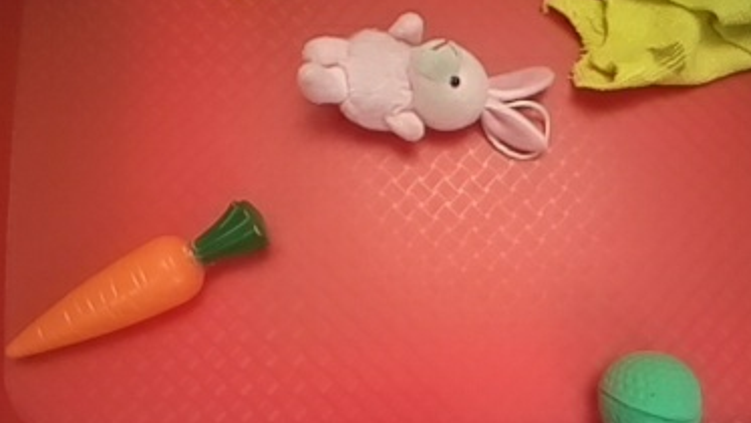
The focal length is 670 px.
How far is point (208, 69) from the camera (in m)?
0.294
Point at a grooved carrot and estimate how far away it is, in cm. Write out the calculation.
Pixel: (160, 274)
Edge pixels: (120, 258), (149, 316)
Size in pixels = √((149 − 120)² + (316 − 258)²) = 65 px
Actual size ≈ 2.6 cm
Depth = focal length × actual size ÷ size in pixels = 670 × 2.6 ÷ 65 = 26.8 cm
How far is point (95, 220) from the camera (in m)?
0.288
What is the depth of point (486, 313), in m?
0.284
